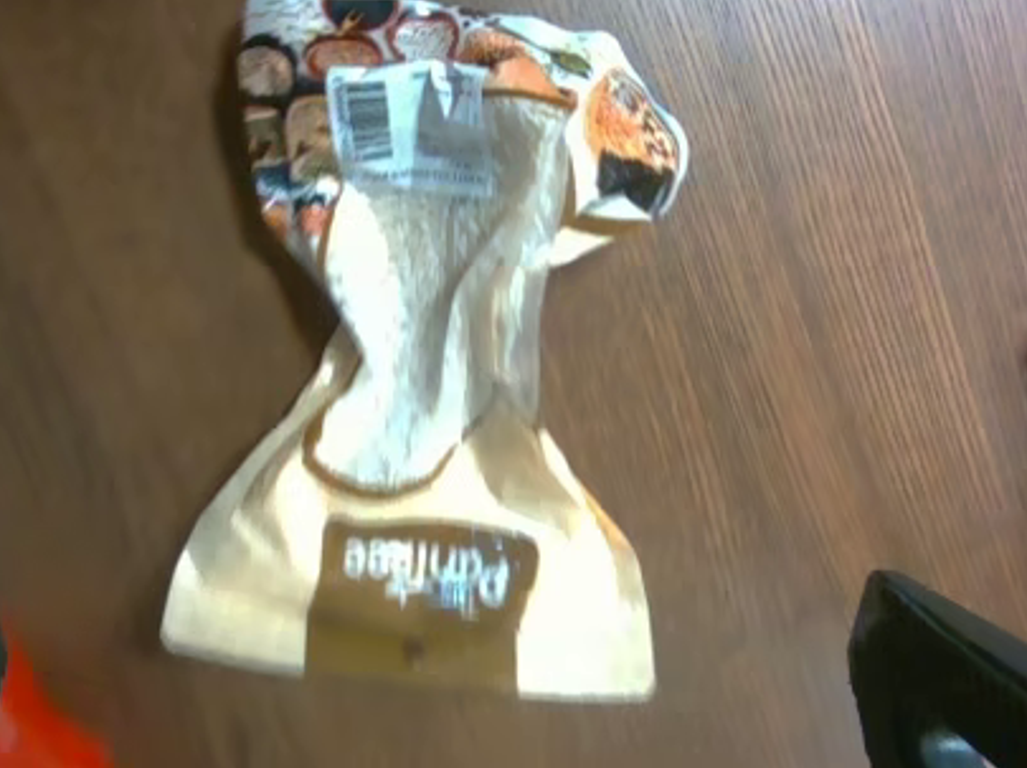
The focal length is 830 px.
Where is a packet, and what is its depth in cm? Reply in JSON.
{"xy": [406, 556], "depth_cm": 25.4}
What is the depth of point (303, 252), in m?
0.250
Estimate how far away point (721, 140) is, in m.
0.273
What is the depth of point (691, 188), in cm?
27.5
